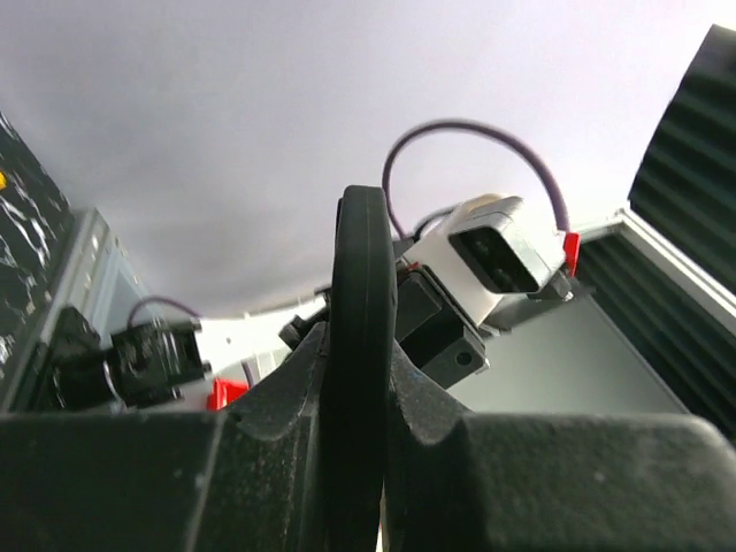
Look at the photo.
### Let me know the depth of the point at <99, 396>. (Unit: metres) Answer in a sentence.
The estimated depth of the point at <99, 396> from the camera is 0.459 m.

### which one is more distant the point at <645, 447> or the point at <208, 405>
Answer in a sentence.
In terms of distance to the camera, between the point at <645, 447> and the point at <208, 405> the larger belongs to the point at <208, 405>.

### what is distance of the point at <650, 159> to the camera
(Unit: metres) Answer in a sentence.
The distance from the camera to the point at <650, 159> is 2.520 m.

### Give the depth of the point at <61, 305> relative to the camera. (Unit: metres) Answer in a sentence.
The depth of the point at <61, 305> is 0.524 m.

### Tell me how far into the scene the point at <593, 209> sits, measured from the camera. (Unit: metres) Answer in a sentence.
The depth of the point at <593, 209> is 0.906 m.

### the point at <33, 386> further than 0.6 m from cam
No

